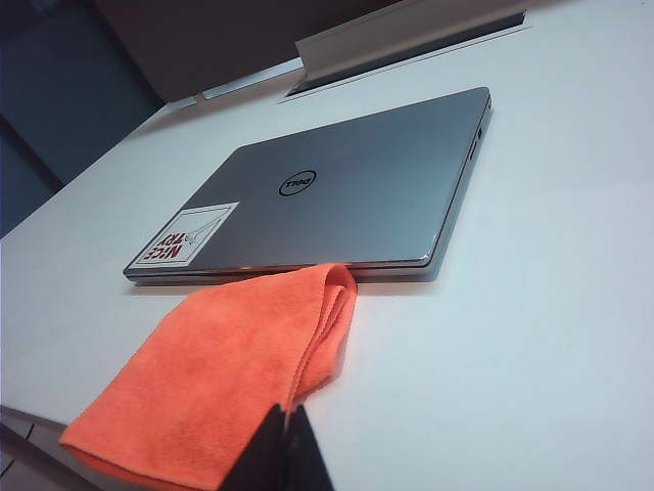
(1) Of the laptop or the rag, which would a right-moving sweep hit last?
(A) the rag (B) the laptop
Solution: B
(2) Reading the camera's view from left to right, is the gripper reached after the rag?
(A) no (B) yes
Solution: B
